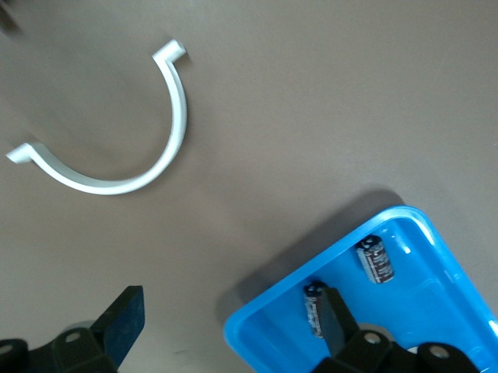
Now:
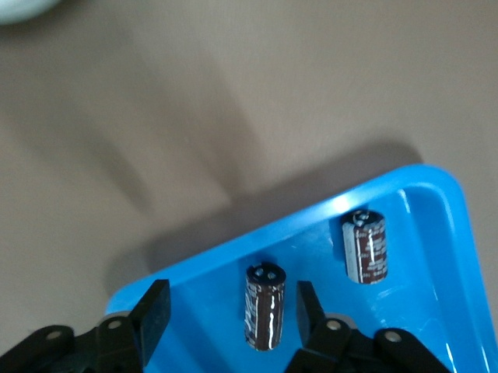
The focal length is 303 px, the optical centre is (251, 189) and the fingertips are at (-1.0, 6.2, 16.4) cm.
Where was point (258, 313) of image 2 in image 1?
[318, 315]
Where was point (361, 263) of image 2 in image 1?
[374, 270]
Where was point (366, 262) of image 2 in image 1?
[376, 269]
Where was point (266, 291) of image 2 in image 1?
[319, 300]
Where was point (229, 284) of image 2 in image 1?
[294, 300]
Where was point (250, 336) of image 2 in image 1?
[315, 330]
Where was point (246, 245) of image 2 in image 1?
[300, 275]
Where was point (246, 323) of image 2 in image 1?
[310, 323]
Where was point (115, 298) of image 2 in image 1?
[226, 325]
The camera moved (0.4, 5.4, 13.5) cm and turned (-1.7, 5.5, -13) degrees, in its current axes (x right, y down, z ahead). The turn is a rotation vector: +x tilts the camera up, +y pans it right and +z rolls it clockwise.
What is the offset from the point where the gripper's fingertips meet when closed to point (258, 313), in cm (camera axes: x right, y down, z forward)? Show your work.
In image 1: (318, 315)
Lens distortion: small
Without the rotation = (318, 315) rotated by (1.7, -5.5, 13) degrees = (260, 311)
Parallax in x = 260 − 258 = 2 px, too small to triangulate
Depth ≈ 21.9 cm
Right of the camera = (x − centre x) × depth / focal length = (258 − 251) × 21.9 / 303 = 0.5 cm
Down from the camera = (y − centre y) × depth / focal length = (313 − 189) × 21.9 / 303 = 9.0 cm
From the fingertips = (right, down, depth) − fingertips = (0.5, 9.0, 21.9) − (-1.0, 6.2, 16.4) = (1.5, 2.8, 5.5) cm
Between the fingers? no
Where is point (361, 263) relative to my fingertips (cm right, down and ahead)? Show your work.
In image 1: (374, 270)
Lens distortion: small
Without the rotation = (374, 270) rotated by (1.7, -5.5, 13) degrees = (321, 280)
Parallax in x = 321 − 361 = -40 px
Pixels from centre = 321 − 251 = 70 px
Depth = (focal length × move right − pixels from centre × move ahead) / parallax = (303 × 0.4 − 70 × 13.5) / (-40) = (121.2 − 945) / (-40) = -823.8 / (-40) = 20.6 cm
Right of the camera = (x − centre x) × depth / focal length = (361 − 251) × 20.6 / 303 = 7.5 cm
Down from the camera = (y − centre y) × depth / focal length = (263 − 189) × 20.6 / 303 = 5.0 cm
From the fingertips = (right, down, depth) − fingertips = (7.5, 5.0, 20.6) − (-1.0, 6.2, 16.4) = (8.5, -1.2, 4.2) cm
Between the fingers? no
